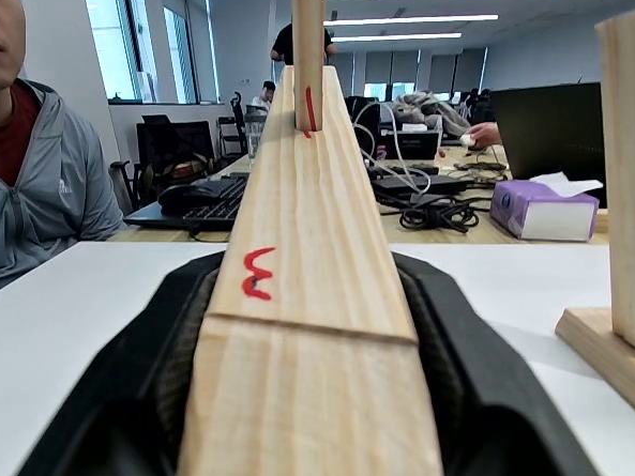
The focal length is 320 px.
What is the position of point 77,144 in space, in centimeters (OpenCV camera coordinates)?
(-49.8, -19.2, 66.9)

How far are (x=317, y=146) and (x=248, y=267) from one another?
0.190 feet

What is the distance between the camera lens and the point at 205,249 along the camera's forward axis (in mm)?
459

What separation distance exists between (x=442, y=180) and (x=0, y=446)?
0.805m

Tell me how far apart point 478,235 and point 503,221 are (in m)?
0.062

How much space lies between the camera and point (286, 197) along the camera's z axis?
9.2cm

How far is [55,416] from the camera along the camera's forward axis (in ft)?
0.155

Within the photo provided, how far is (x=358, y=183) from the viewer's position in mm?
99

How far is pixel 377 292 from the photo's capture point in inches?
2.62

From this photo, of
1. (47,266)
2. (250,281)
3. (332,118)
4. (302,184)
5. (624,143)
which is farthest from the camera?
(47,266)

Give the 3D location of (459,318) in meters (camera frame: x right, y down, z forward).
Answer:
(0.027, 0.015, 0.062)

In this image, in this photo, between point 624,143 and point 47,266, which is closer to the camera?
point 624,143

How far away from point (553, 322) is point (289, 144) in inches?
12.20

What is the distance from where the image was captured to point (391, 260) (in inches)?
2.93

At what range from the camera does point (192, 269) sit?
0.264ft

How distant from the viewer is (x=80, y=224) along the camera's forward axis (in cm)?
69.3

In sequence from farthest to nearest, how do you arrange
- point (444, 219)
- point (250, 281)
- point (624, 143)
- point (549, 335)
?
1. point (444, 219)
2. point (549, 335)
3. point (624, 143)
4. point (250, 281)

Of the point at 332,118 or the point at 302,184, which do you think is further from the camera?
the point at 332,118

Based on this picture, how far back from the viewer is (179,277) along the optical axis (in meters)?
0.077

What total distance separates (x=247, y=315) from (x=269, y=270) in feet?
0.038

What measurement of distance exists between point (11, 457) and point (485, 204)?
2.430ft

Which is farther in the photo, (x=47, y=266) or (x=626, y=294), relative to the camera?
(x=47, y=266)

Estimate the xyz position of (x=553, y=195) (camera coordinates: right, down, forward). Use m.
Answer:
(0.348, -0.062, 0.492)
